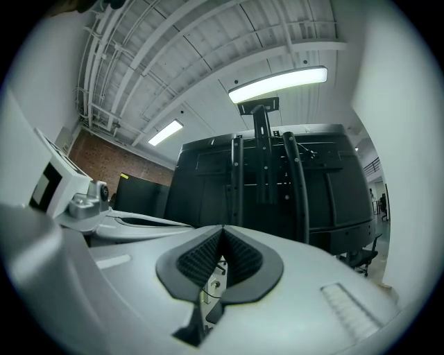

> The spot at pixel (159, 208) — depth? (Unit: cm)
roughly 70.3 centimetres
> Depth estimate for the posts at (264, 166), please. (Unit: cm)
roughly 38.9 centimetres
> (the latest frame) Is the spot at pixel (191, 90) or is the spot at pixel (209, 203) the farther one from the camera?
the spot at pixel (191, 90)
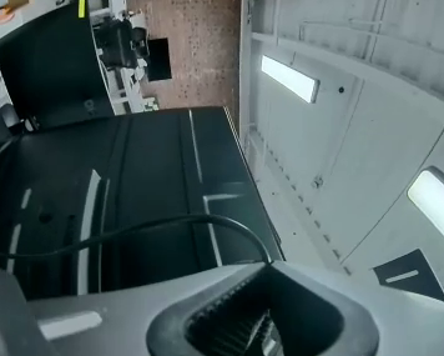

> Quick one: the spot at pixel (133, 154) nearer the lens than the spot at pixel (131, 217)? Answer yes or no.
no
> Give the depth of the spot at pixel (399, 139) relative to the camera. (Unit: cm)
roughly 87.3 centimetres
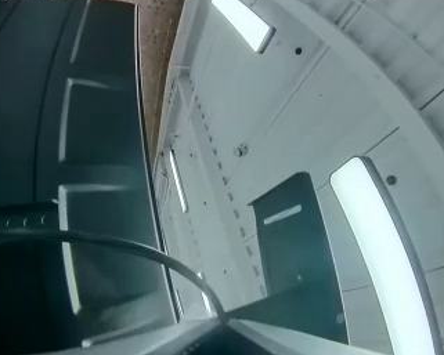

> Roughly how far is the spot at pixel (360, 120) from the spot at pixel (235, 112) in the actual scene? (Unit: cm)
roughly 140.0 centimetres
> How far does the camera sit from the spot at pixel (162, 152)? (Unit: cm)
roughly 420.2 centimetres
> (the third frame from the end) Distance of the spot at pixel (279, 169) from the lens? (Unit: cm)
roughly 36.6 centimetres
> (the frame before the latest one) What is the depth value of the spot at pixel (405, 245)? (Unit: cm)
roughly 91.2 centimetres
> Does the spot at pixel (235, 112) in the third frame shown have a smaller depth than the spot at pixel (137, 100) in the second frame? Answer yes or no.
yes
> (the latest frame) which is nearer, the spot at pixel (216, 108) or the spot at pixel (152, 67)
the spot at pixel (216, 108)
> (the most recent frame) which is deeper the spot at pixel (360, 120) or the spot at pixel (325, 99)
the spot at pixel (325, 99)
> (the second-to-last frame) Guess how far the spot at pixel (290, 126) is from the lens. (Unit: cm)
roughly 233.1 centimetres
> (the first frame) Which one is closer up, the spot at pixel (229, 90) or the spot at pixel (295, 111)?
the spot at pixel (229, 90)
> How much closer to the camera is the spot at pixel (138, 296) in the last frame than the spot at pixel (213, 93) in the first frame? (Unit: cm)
120.8 centimetres
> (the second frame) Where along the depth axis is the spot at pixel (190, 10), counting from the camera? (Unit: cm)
roughly 236.0 centimetres
